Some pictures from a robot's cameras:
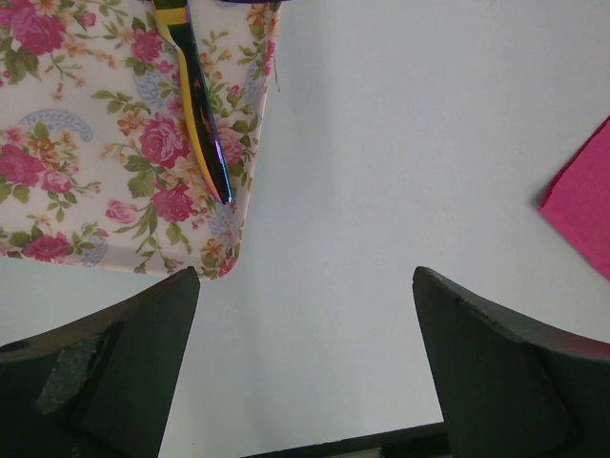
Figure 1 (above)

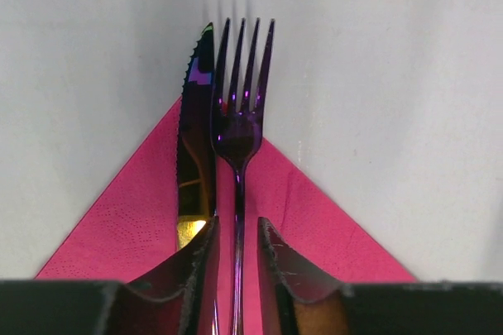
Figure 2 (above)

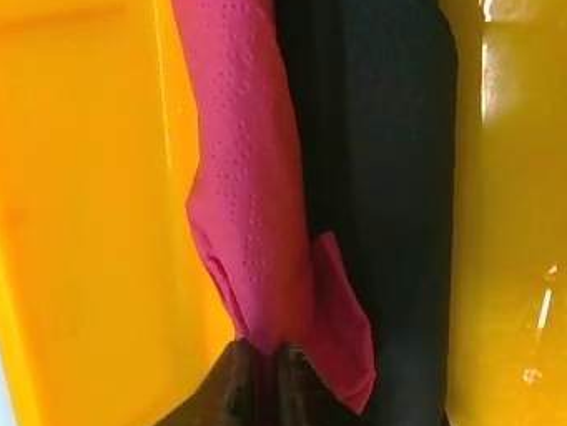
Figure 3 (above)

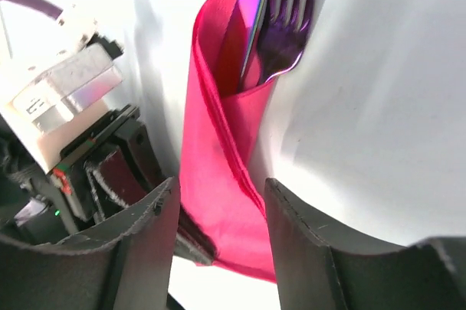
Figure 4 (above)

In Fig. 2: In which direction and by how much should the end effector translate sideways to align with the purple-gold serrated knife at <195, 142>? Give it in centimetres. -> left 1.8
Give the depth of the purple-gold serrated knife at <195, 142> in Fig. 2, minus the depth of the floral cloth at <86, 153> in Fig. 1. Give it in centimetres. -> -8.6
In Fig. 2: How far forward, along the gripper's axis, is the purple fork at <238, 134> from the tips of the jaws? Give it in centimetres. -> 2.7
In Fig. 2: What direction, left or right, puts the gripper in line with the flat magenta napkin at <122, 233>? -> left
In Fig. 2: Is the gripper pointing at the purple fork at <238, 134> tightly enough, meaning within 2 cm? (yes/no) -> No
